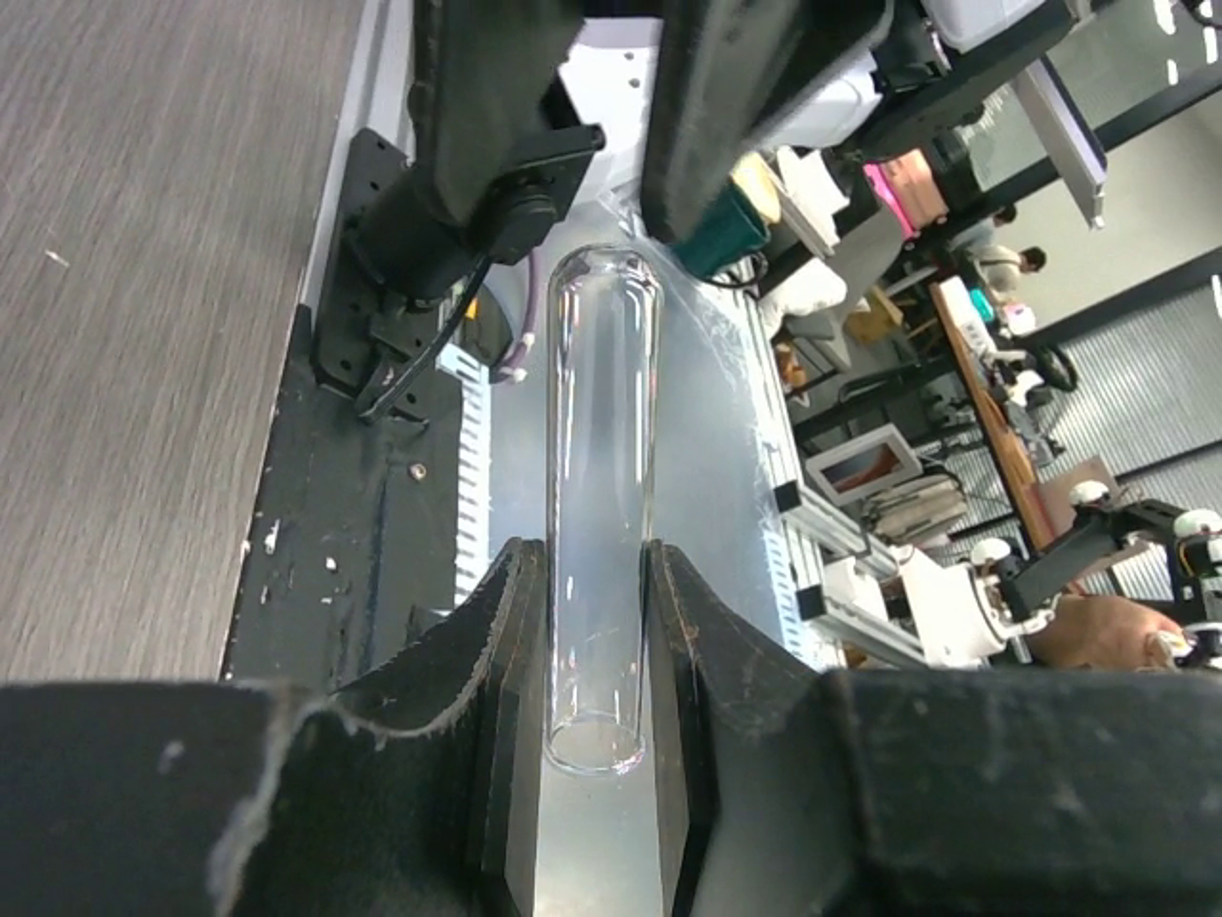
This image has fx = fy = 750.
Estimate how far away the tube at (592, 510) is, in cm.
13.4
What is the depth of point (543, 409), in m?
0.509
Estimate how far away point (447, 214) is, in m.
0.158
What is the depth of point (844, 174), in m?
1.351
